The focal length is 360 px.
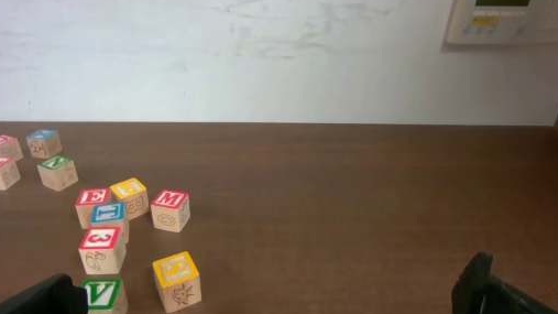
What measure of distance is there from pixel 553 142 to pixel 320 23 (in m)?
0.432

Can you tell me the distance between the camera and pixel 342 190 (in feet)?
1.497

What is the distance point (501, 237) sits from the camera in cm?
39.4

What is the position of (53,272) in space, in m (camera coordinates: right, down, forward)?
(-0.205, 0.105, 0.305)

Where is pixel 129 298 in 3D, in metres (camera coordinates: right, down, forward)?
(-0.126, 0.119, 0.288)

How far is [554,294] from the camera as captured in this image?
1.072ft

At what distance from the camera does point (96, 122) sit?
1.970 feet

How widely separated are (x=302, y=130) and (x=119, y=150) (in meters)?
0.296

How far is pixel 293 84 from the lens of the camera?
60.4 centimetres

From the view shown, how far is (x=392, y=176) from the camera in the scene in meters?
0.492

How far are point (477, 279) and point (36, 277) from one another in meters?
0.346

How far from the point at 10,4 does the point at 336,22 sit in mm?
490

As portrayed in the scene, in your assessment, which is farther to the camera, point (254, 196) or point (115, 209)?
point (254, 196)

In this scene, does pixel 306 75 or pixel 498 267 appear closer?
pixel 498 267

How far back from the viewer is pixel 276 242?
36.2 cm

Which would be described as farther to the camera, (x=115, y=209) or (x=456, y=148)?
(x=456, y=148)

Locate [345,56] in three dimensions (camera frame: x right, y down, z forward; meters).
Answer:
(0.105, -0.161, 0.590)

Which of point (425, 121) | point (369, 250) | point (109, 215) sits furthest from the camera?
point (425, 121)

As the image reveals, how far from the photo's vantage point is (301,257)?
1.137ft

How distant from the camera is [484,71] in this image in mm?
626

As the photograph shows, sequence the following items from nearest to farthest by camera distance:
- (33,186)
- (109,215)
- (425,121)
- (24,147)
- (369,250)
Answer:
(109,215)
(369,250)
(33,186)
(24,147)
(425,121)

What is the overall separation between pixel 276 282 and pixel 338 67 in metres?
0.394

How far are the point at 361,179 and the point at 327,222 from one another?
4.40 inches
